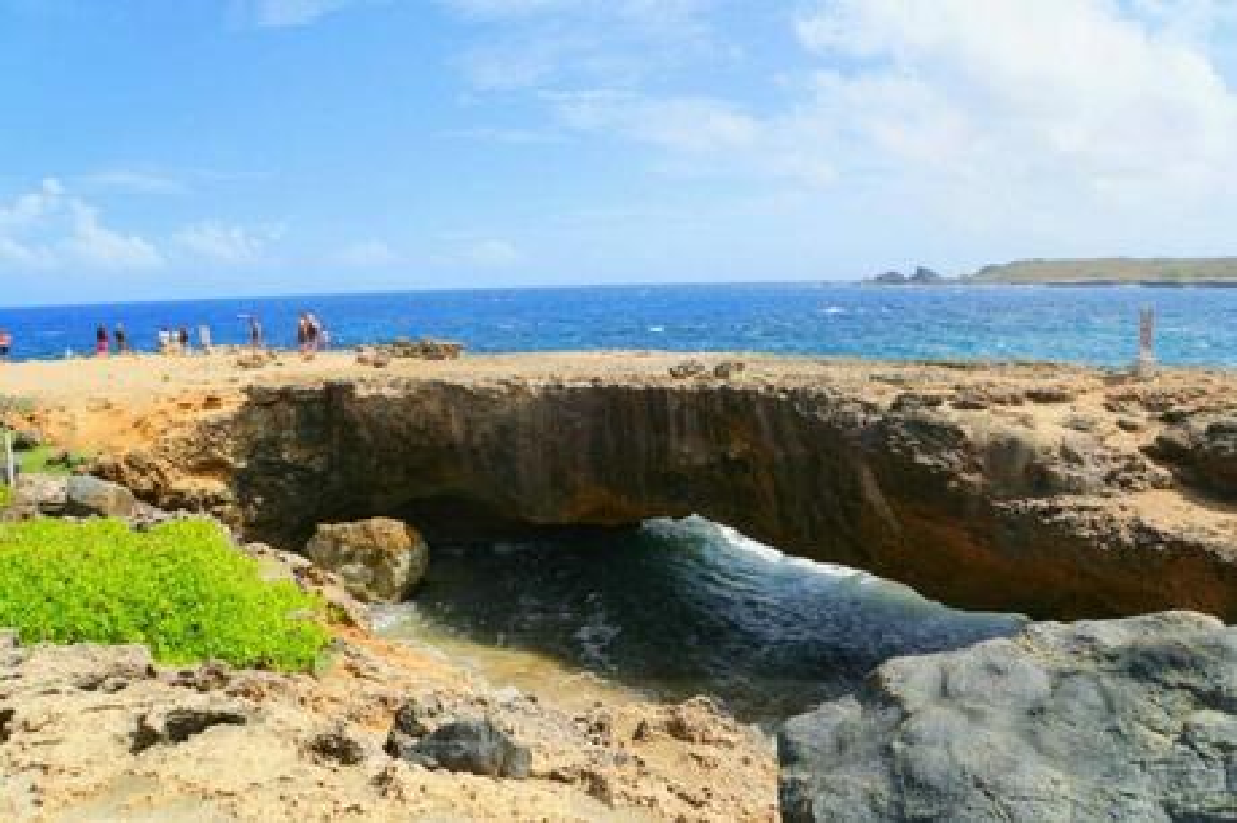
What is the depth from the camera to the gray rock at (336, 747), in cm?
725.8
